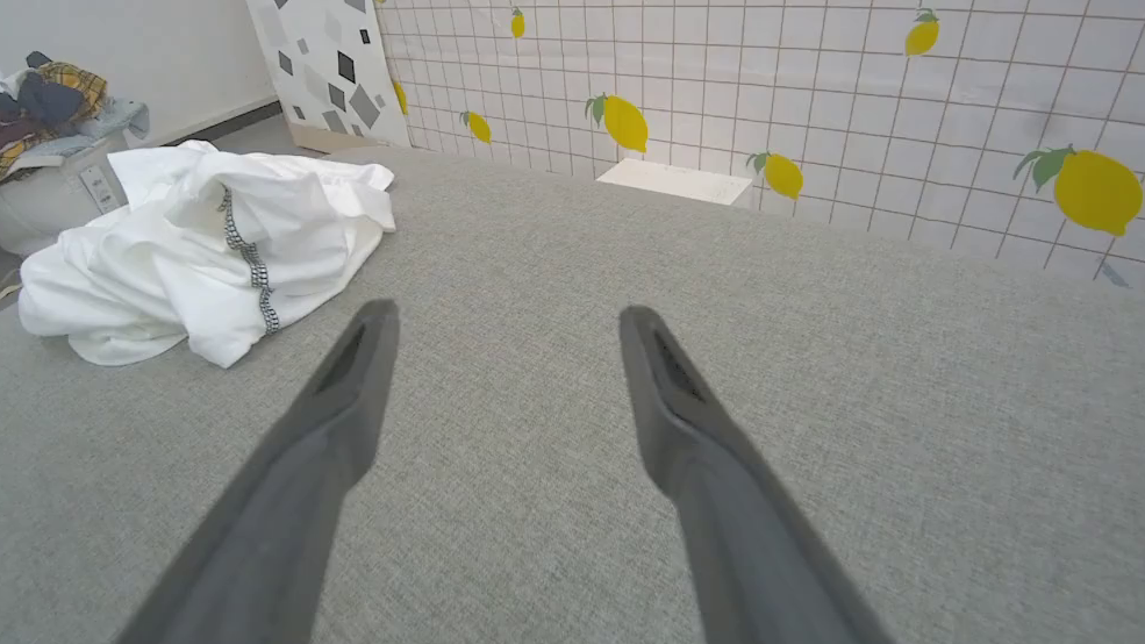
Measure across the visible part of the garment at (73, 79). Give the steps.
Physical size ≈ 13.1 cm
Opposite edges: (59, 61), (97, 111)
Size in the image = √((97 − 59)² + (111 − 61)²) = 63 px
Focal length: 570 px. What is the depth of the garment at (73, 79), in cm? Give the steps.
Depth = focal length × physical size ÷ size in the image = 570 × 13.1 ÷ 63 = 118.5 cm
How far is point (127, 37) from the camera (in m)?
1.712
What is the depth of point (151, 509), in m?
0.232
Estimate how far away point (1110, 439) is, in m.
0.190
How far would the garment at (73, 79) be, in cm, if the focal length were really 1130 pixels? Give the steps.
Depth = focal length × physical size ÷ size in the image = 1130 × 13.1 ÷ 63 = 235.0 cm
